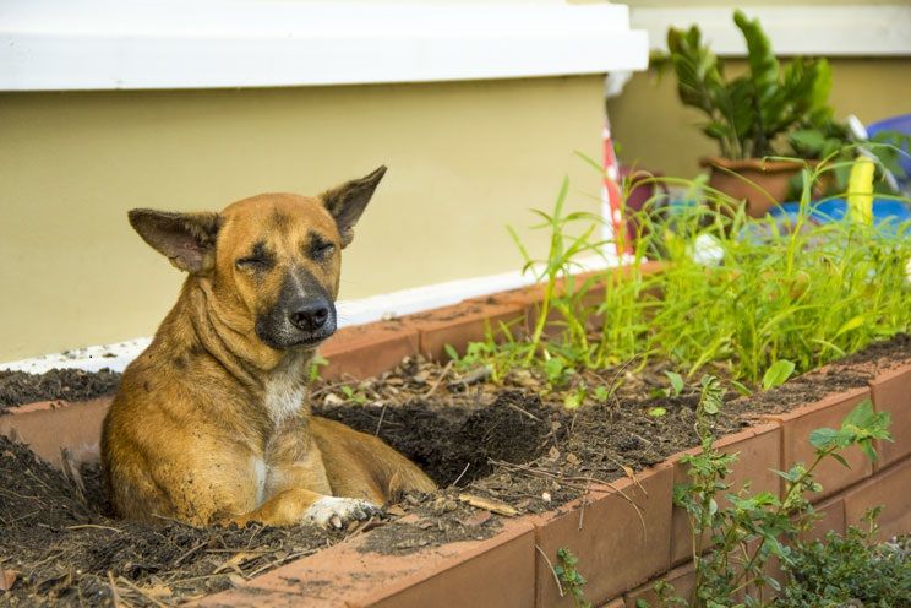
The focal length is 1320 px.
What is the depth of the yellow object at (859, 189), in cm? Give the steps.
Endpoints: (862, 155), (858, 222)
True size ~ 35.4 cm
Size in pixels = sqrt((862 - 858)**2 + (222 - 155)**2) = 67 px
Distance from the camera = focal length * true size / size in pixels = 1320 * 35.4 / 67 = 697.4 cm
